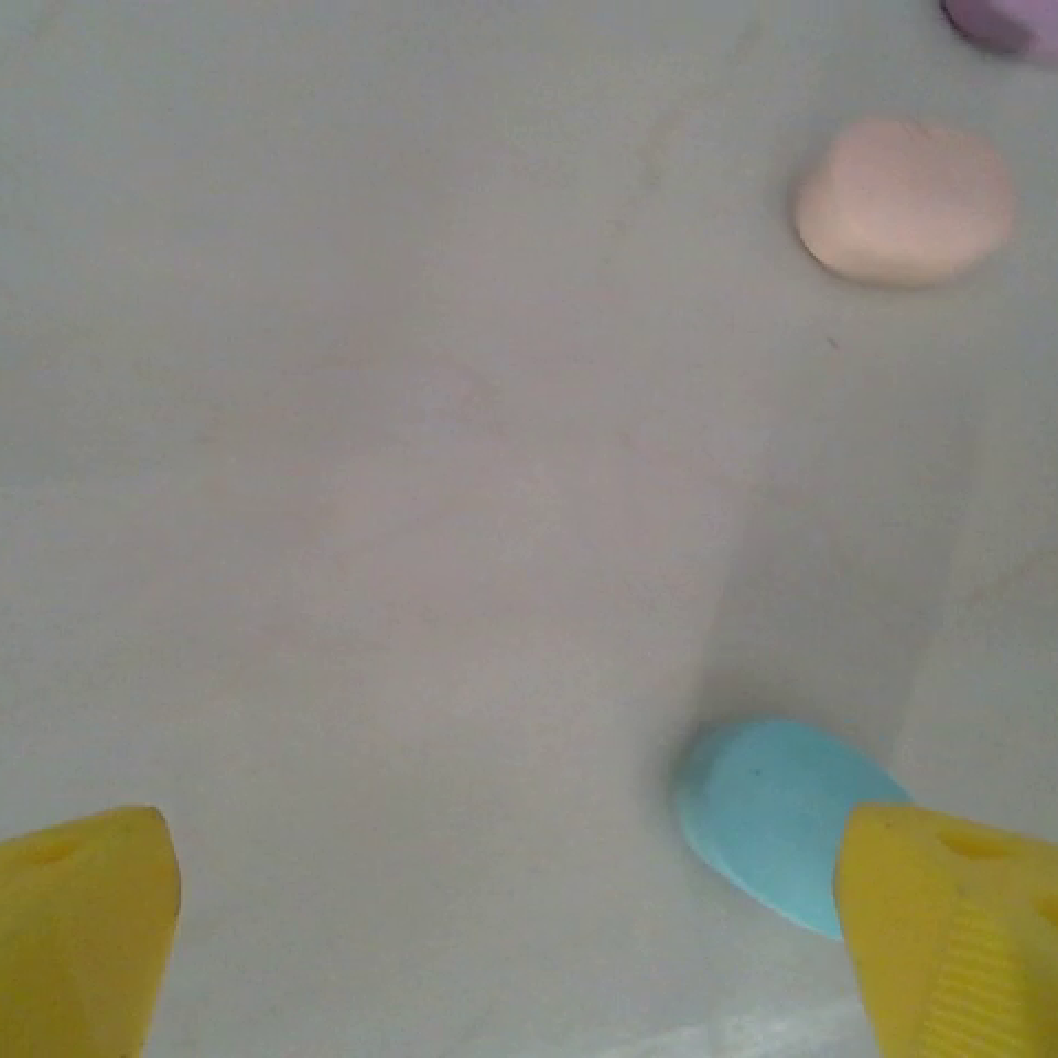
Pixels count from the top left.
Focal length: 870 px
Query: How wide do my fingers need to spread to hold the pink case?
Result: 0.060 m
